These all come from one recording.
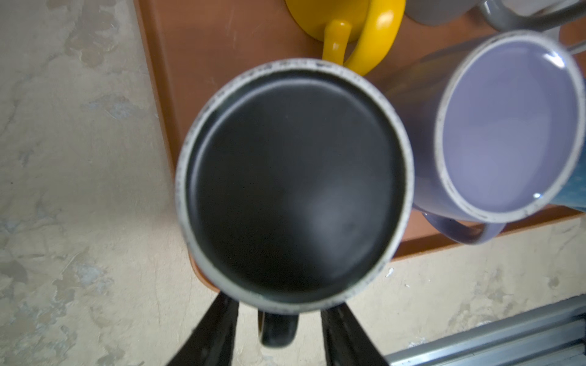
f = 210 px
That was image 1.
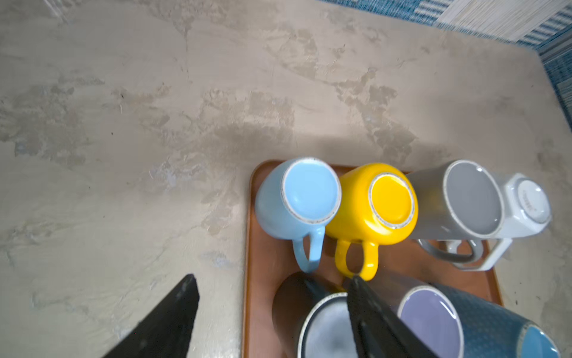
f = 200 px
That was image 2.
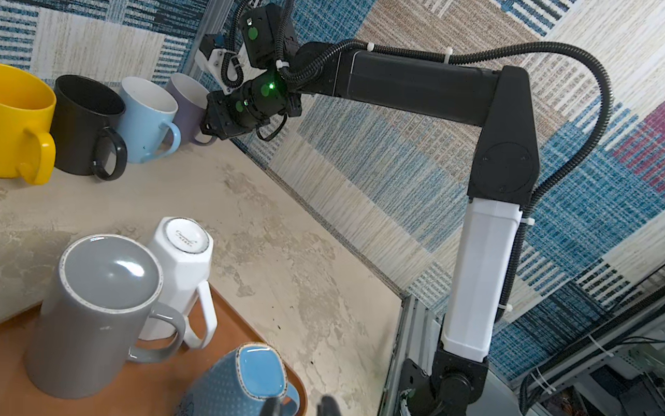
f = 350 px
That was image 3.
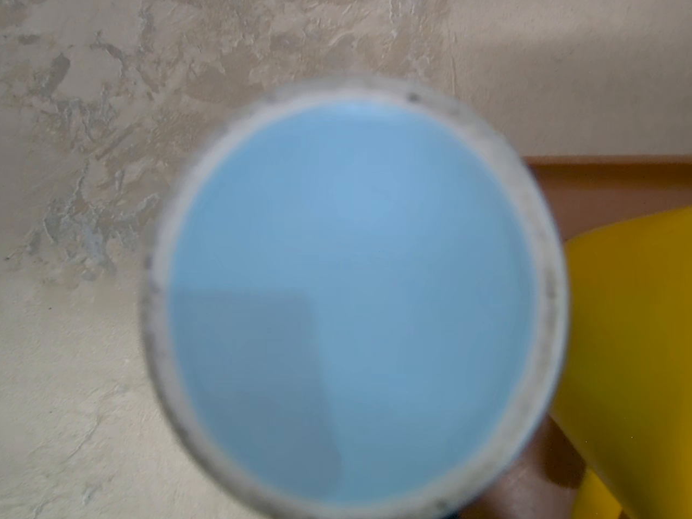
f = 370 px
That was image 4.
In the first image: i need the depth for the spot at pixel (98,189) 15.3 centimeters.
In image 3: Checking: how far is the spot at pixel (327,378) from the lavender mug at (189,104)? 45.7 centimeters.
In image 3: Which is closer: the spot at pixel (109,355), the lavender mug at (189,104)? The spot at pixel (109,355).
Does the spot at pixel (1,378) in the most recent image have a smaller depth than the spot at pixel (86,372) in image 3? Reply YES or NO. YES.
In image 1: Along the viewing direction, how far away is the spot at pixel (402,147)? 6.6 centimeters.
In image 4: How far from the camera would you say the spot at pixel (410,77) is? 15.5 centimeters.
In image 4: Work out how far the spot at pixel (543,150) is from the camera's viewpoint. 14.2 centimeters.
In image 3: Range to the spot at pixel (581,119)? 63.3 centimeters.
